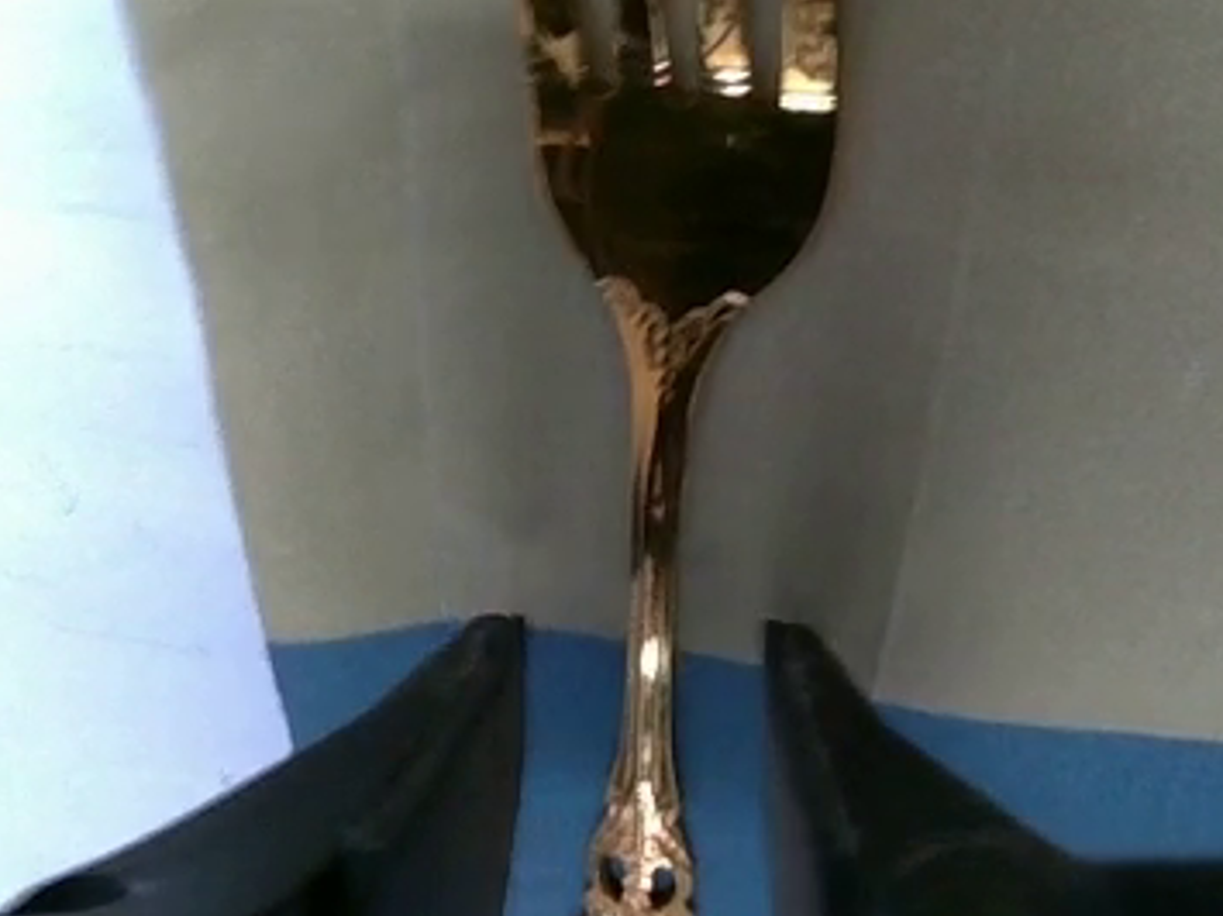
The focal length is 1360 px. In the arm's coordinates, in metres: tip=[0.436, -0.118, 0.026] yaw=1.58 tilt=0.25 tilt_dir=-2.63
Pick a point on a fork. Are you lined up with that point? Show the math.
Fork: at (656, 177)
Going straight down, the gripper lands at: (646, 618)
Gap right in the image ≈ 0.003 m
Gap up in the image ≈ 0.055 m
Image right, in the arm's axes = (cos(yaw), sin(yaw)) = (cos(1.58), sin(1.58)) = (-0.009, 1.000)
Image up, in the arm's axes = (-sin(yaw), cos(yaw)) = (-1.000, -0.009)
Move = gap right · image right + gap up · image up = 0.003 · (-0.009, 1.000) + 0.055 · (-1.000, -0.009) = (-0.055, 0.003) m
New position = tip + move = (0.436, -0.118) + (-0.055, 0.003) = (0.381, -0.115) m
Length of the move = √((-0.055)² + 0.003²) = 0.055 m
Lined up (within 0.02 m)? 0.055 ≥ 0.02, so no
